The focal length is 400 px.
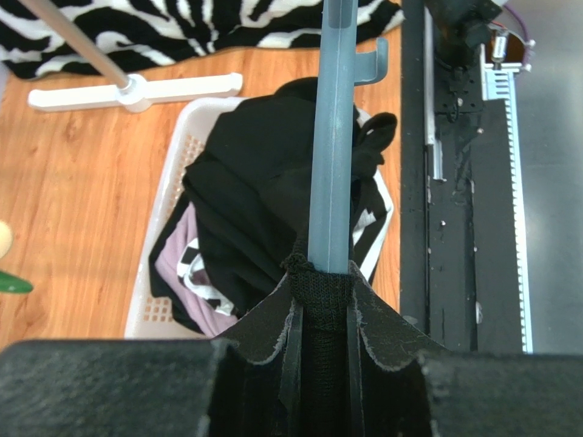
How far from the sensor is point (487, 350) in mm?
478

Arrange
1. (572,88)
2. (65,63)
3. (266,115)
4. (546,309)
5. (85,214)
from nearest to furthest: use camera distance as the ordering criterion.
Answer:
(266,115) < (546,309) < (572,88) < (85,214) < (65,63)

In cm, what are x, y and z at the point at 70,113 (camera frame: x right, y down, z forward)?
(-38.0, -18.1, 71.6)

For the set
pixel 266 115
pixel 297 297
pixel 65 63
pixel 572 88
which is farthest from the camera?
pixel 65 63

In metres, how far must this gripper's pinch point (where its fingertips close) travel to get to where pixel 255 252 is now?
0.22

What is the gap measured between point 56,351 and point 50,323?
2.278ft

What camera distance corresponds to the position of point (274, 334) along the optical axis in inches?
3.16

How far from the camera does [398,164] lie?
0.57 metres

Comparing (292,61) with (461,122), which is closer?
(461,122)

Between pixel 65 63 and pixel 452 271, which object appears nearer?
pixel 452 271

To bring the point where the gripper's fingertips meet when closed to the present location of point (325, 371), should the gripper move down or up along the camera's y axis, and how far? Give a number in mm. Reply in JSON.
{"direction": "down", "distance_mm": 21}

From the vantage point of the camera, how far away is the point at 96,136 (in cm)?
69.2

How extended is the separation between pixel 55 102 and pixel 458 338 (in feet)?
2.44

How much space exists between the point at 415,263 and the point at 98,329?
18.61 inches

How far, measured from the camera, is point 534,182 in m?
0.52

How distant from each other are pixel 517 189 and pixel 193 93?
1.690ft

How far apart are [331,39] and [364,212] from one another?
27.8 centimetres

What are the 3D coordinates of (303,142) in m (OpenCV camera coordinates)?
(0.012, -0.067, 0.349)

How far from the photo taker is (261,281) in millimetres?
373

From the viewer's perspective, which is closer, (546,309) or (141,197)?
(546,309)

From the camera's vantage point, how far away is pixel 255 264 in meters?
0.37

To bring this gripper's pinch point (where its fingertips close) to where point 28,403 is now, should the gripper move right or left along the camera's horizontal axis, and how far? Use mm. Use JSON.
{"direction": "left", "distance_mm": 34}

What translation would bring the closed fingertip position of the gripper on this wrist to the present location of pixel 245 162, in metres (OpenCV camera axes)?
(-0.052, -0.069, 0.202)

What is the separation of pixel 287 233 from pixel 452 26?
13.67 inches

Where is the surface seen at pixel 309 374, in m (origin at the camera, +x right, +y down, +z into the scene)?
(0.005, 0.042, 0.106)

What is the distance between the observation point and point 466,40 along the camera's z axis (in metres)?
0.48

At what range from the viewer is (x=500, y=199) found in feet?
1.71
